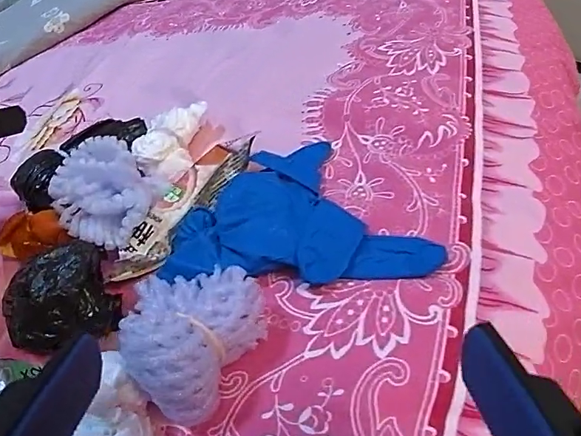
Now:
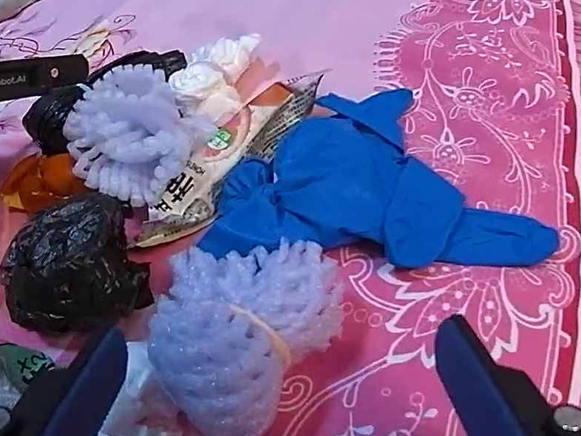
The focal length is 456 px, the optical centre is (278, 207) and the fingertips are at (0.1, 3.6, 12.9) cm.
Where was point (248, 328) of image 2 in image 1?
[189, 327]
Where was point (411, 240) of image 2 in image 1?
[318, 263]
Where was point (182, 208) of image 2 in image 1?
[145, 250]
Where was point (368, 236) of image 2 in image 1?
[286, 262]
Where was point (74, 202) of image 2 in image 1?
[60, 247]
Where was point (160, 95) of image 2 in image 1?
[123, 161]
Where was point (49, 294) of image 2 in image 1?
[44, 317]
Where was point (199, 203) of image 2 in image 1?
[158, 245]
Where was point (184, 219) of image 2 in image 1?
[147, 258]
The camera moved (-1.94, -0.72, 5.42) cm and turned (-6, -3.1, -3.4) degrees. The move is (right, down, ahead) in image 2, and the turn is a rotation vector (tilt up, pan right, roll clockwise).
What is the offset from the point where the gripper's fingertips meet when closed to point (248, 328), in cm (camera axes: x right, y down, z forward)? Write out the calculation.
Same point in image 1: (189, 327)
Lens distortion: small
Without the rotation = (189, 327) rotated by (6, 3.1, 3.4) degrees = (211, 272)
Parallax in y = 272 − 328 = -56 px
Pixels from centre = 272 − 207 = 65 px
Depth = (focal length × move down − pixels from centre × move ahead) / parallax = (456 × (-0.72) − 65 × 5.42) / (-56) = (-328.32 − 352.3) / (-56) = -680.62 / (-56) = 12.2 cm
Right of the camera = (x − centre x) × depth / focal length = (248 − 278) × 12.2 / 456 = -0.8 cm
Down from the camera = (y − centre y) × depth / focal length = (328 − 207) × 12.2 / 456 = 3.2 cm
From the fingertips = (right, down, depth) − fingertips = (-0.8, 3.2, 12.2) − (0.1, 3.6, 12.9) = (-0.9, -0.4, -0.7) cm
Would closing now pinch that exact spot? yes
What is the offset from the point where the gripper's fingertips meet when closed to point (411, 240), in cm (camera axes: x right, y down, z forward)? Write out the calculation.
Same point in image 1: (318, 263)
Lens distortion: small
Without the rotation = (318, 263) rotated by (6, 3.1, 3.4) degrees = (341, 218)
Parallax in x = 341 − 411 = -70 px
Pixels from centre = 341 − 278 = 63 px
Depth = (focal length × move right − pixels from centre × move ahead) / parallax = (456 × (-1.94) − 63 × 5.42) / (-70) = (-884.64 − 341.46) / (-70) = -1226.1 / (-70) = 17.5 cm
Right of the camera ≈ 5.3 cm
Down from the camera ≈ 1.3 cm
From the fingertips = (right, down, depth) − fingertips = (5.3, 1.3, 17.5) − (0.1, 3.6, 12.9) = (5.2, -2.3, 4.6) cm
Would closing now pinch that exact spot? no
